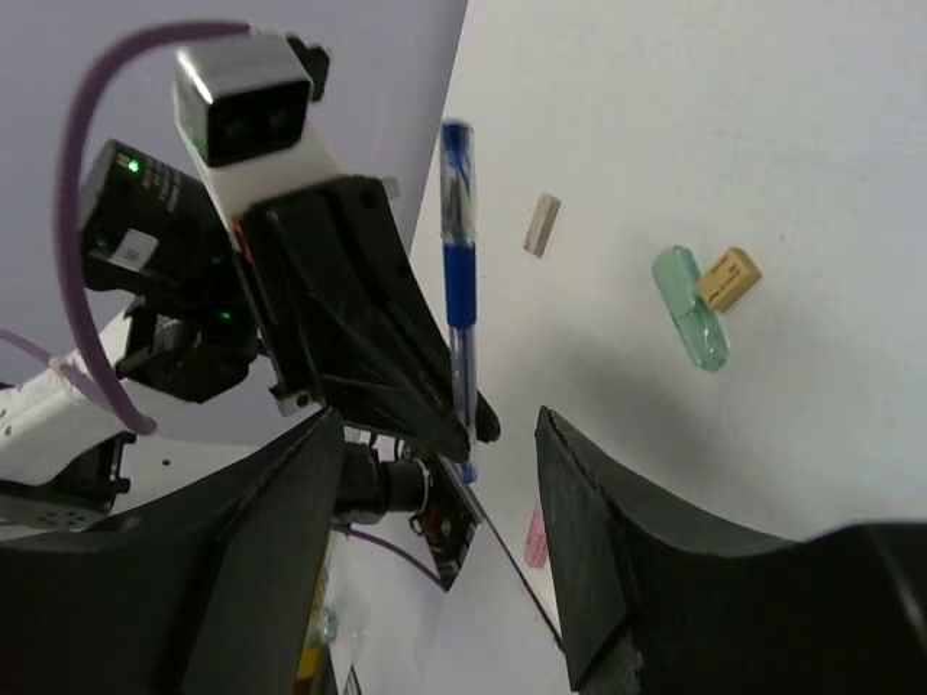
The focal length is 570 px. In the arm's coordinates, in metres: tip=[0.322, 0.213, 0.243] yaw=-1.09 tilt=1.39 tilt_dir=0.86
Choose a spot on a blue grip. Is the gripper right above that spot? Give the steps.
Blue grip: pixel (458, 257)
Where the gripper would land: (911, 455)
Gap right in the image ~ -0.008 m
Gap up in the image ~ 0.050 m
Image right, in the arm's axes = (cos(yaw), sin(yaw)) = (cos(-1.09), sin(-1.09)) = (0.462, -0.887)
Image up, in the arm's axes = (-sin(yaw), cos(yaw)) = (0.887, 0.462)
Move = gap right * image right + gap up * image up = -0.008 * (0.462, -0.887) + 0.050 * (0.887, 0.462) = (0.041, 0.030) m
Goal = tip + move = (0.322, 0.213) + (0.041, 0.030) = (0.363, 0.243) m
Distance to move = sqrt(0.041**2 + 0.030**2) = 0.051 m
Lined up (within 0.02 m)? 0.051 >= 0.02, so no
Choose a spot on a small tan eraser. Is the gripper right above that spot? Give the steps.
Small tan eraser: pixel (735, 274)
Where the gripper would land: (911, 455)
Gap right in the image ~ -0.064 m
Gap up in the image ~ 0.107 m
Image right, in the arm's axes = (cos(yaw), sin(yaw)) = (cos(-1.09), sin(-1.09)) = (0.462, -0.887)
Image up, in the arm's axes = (-sin(yaw), cos(yaw)) = (0.887, 0.462)
Move = gap right * image right + gap up * image up = -0.064 * (0.462, -0.887) + 0.107 * (0.887, 0.462) = (0.065, 0.106) m
Goal = tip + move = (0.322, 0.213) + (0.065, 0.106) = (0.387, 0.319) m
Distance to move = sqrt(0.065**2 + 0.106**2) = 0.124 m
Lined up (within 0.02 m)? 0.124 >= 0.02, so no
